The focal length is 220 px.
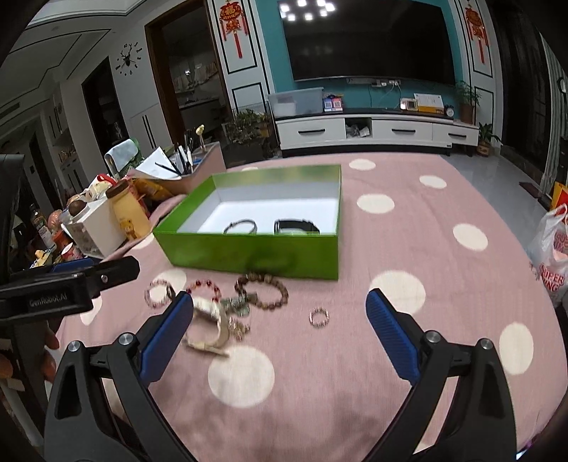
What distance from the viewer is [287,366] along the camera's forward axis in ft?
0.610

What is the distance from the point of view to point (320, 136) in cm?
176.7

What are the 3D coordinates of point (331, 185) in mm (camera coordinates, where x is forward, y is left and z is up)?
(398, -95, 85)

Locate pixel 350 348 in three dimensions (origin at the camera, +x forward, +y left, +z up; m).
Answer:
(0.189, -0.069, -0.117)

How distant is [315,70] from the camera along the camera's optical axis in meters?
1.609

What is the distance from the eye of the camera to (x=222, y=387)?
0.174 m

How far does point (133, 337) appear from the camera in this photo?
0.206 ft

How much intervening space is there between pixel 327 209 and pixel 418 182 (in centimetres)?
23.9

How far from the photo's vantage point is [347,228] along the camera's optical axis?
0.340 meters

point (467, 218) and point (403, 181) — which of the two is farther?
point (403, 181)

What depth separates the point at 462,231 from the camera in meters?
0.273

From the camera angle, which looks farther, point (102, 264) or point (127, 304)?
point (127, 304)

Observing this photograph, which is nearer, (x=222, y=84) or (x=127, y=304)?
(x=127, y=304)

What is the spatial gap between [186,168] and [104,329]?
17.87 inches

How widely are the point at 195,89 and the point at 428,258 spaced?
458.9 cm

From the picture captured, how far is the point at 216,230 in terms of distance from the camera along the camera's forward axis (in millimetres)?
402

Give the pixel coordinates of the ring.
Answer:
[319,317]

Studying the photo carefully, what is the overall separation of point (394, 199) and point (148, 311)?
1.536 ft
